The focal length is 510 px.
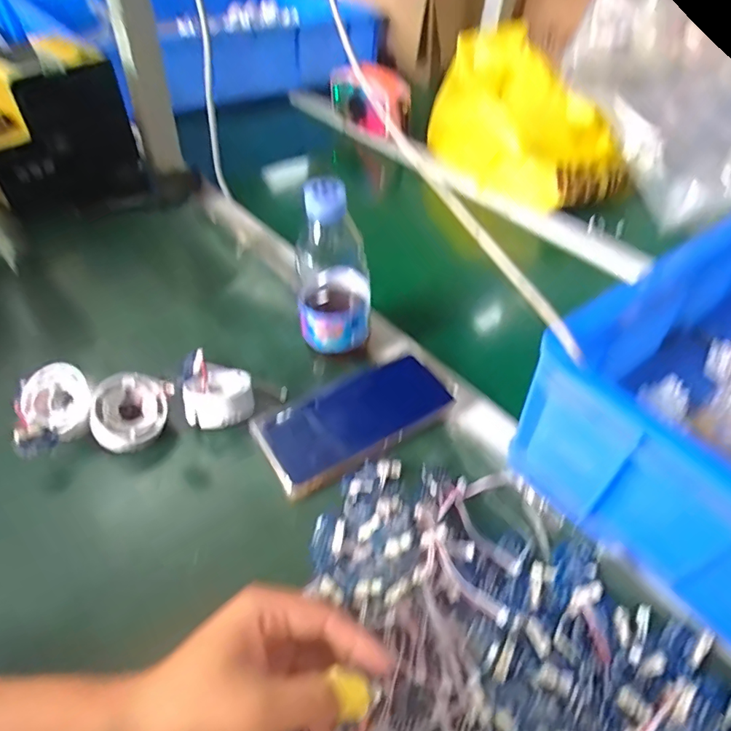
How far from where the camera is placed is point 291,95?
3.475ft

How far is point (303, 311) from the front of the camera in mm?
459

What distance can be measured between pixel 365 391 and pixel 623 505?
0.748ft

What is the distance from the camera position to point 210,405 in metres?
0.403

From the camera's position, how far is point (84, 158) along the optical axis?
65.5cm

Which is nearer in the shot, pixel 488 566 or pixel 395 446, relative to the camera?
pixel 488 566

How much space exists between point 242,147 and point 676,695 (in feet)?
3.571

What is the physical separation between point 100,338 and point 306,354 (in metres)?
0.361

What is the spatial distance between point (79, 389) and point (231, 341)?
0.445 feet

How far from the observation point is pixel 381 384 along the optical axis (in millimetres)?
474

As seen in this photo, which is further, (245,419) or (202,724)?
(245,419)

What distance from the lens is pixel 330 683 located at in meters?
0.242

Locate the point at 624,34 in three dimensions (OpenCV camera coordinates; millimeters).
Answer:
(319, -407, 633)

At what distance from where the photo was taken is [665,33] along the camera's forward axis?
0.651 metres

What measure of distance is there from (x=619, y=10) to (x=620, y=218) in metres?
0.247

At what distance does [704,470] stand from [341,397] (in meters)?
0.280

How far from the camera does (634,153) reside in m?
0.659

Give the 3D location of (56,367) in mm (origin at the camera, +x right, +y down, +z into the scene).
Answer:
(-243, 2, 403)

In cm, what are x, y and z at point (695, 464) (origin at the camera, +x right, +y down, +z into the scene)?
(18.4, 5.5, 28.5)

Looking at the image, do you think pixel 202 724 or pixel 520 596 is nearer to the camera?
pixel 202 724

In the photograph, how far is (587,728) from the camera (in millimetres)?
285

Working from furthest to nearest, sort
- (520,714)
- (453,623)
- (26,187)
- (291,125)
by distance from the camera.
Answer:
(291,125), (26,187), (453,623), (520,714)

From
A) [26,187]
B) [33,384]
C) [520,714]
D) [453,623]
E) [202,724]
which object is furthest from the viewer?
[26,187]
